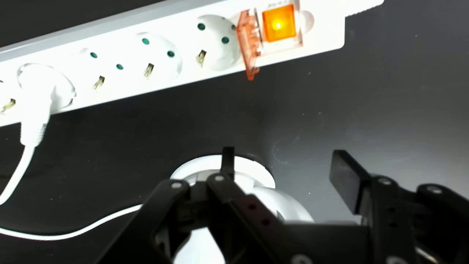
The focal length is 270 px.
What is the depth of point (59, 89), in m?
0.19
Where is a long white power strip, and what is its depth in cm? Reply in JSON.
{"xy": [130, 54], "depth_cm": 19.1}
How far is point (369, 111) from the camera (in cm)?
27.2
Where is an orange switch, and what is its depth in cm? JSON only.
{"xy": [279, 17], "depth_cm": 17.2}
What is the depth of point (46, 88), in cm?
18.6
